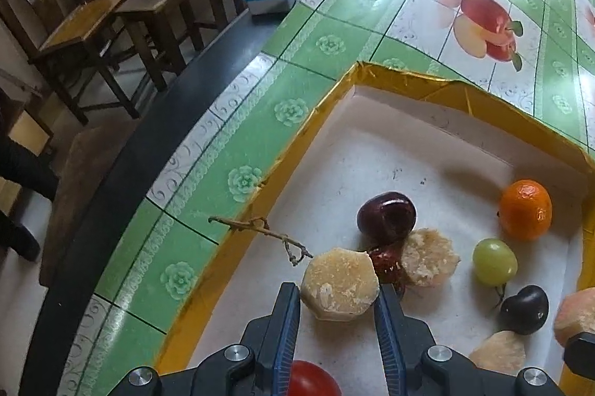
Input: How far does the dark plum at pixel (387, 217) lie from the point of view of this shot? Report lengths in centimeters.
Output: 15.5 centimeters or so.
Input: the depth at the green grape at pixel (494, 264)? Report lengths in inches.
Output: I'd estimate 6.1 inches.
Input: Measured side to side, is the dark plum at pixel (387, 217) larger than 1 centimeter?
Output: Yes.
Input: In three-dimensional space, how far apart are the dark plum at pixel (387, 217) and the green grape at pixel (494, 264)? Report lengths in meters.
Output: Best guess: 0.064 meters.
